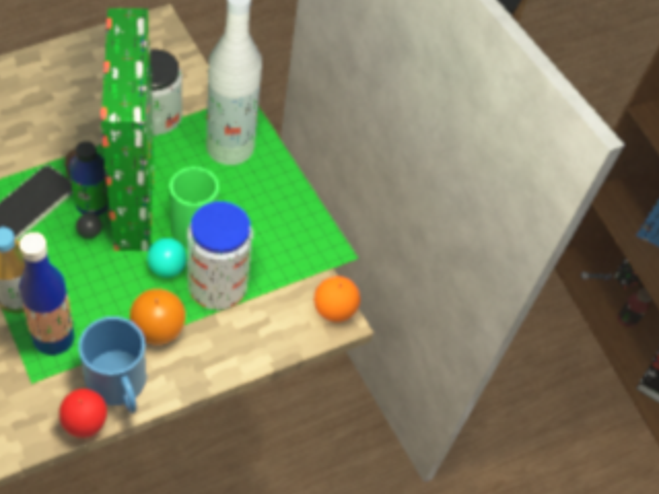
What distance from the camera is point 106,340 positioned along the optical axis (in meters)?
1.309

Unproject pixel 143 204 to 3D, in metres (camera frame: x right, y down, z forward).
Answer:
(-0.258, -0.060, 1.352)

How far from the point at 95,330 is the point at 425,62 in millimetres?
682

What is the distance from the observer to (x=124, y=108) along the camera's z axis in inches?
48.10

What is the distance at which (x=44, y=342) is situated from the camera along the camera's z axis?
1297 millimetres

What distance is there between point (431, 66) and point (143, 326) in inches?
24.43

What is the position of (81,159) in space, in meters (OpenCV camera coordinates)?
(-0.352, -0.127, 1.379)

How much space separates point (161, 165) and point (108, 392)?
42.3cm

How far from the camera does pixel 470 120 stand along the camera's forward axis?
1.538 metres

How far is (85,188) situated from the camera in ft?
4.631

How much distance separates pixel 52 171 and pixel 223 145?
0.883 feet

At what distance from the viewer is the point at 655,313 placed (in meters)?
2.495

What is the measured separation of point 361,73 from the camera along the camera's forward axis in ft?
5.910

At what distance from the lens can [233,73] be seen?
1.401m

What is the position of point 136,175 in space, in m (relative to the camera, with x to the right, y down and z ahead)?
(-0.256, -0.096, 1.299)

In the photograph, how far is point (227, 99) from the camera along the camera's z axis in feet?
4.722
